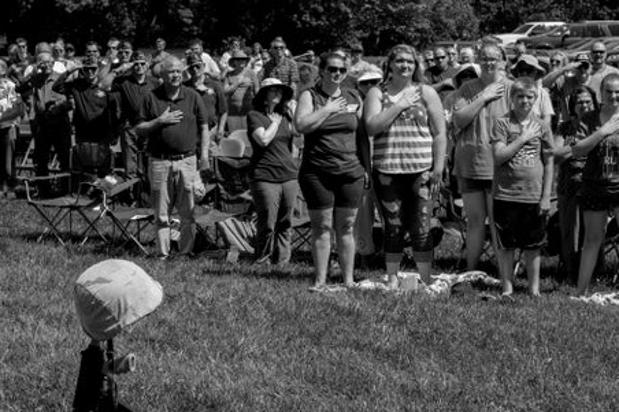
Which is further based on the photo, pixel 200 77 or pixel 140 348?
pixel 200 77

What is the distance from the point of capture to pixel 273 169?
11075 millimetres

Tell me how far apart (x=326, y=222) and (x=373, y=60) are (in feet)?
76.3

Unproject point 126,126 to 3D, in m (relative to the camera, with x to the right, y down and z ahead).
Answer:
(-1.95, -0.85, 14.28)

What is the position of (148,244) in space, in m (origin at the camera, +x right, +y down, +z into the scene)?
(-1.47, 0.35, 12.24)

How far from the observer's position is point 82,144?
14.1 metres

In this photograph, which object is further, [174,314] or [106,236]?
[106,236]

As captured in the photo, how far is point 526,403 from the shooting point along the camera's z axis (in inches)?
269

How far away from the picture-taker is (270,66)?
15233 mm

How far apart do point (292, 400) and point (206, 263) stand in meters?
4.19

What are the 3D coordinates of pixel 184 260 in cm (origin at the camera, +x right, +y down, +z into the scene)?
(-104, 45, 1105)

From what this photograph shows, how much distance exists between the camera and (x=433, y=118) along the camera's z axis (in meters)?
9.55

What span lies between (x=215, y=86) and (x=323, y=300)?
753 centimetres

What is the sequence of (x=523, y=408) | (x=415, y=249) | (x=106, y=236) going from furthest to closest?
(x=106, y=236)
(x=415, y=249)
(x=523, y=408)

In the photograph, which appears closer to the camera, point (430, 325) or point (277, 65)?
point (430, 325)

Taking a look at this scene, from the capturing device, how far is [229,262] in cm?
1114

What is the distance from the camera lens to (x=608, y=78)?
31.1ft

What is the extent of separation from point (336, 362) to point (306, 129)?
2494 millimetres

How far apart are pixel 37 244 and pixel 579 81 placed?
5.19 meters

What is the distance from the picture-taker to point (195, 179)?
11.4 m

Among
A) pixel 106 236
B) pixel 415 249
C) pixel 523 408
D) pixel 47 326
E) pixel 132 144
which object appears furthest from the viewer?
pixel 132 144

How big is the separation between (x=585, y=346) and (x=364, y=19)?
153 feet

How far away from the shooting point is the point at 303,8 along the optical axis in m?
52.2
